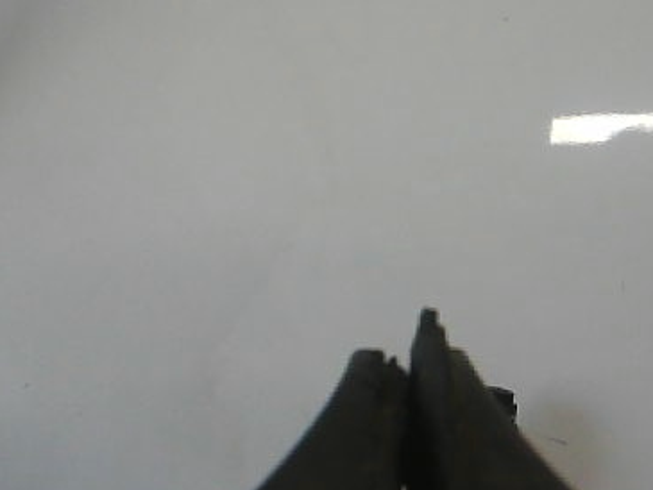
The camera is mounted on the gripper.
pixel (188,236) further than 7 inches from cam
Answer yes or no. Yes.
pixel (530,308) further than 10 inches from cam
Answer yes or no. Yes.
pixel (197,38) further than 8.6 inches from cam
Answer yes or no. Yes.
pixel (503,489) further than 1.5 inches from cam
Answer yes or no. Yes.
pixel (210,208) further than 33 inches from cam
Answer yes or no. No.
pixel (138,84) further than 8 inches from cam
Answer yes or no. Yes.
